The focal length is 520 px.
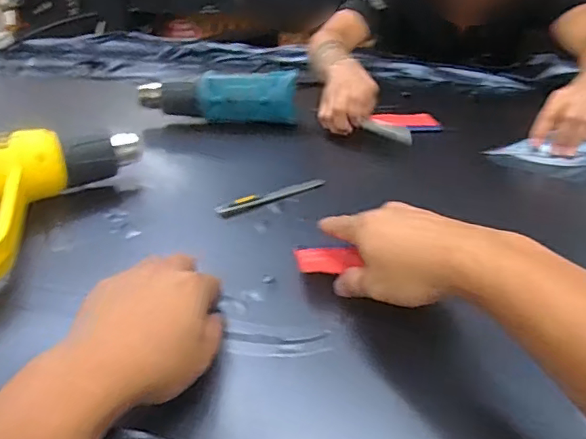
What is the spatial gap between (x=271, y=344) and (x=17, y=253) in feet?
0.82

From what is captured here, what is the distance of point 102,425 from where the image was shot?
26.6 cm

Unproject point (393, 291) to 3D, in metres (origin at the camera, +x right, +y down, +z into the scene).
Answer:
(0.067, 0.048, 0.355)

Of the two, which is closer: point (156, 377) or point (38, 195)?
point (156, 377)

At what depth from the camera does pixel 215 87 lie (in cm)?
74.1

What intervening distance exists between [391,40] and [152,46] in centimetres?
62.4

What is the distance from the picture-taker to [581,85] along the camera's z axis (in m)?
0.71

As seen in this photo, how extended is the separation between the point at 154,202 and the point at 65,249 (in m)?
0.11

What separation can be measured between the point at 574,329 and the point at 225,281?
0.27 meters

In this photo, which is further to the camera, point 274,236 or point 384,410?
point 274,236

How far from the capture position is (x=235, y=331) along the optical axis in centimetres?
39.4

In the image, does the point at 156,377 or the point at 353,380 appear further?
the point at 353,380

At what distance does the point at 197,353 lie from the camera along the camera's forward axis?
12.81 inches

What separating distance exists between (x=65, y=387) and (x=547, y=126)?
0.64 m

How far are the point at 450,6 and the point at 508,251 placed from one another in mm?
910

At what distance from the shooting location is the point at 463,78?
119.4 cm

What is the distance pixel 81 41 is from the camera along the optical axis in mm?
1330

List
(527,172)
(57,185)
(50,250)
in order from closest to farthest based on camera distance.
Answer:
(50,250), (57,185), (527,172)

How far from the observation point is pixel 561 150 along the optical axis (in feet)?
2.24

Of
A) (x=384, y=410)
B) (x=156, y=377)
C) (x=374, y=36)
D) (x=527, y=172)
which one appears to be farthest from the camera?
(x=374, y=36)

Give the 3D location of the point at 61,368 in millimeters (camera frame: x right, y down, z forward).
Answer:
(-119, 76, 265)

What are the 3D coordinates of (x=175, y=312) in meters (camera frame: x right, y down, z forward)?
(-0.071, 0.055, 0.313)

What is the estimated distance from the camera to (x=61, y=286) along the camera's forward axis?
17.57 inches
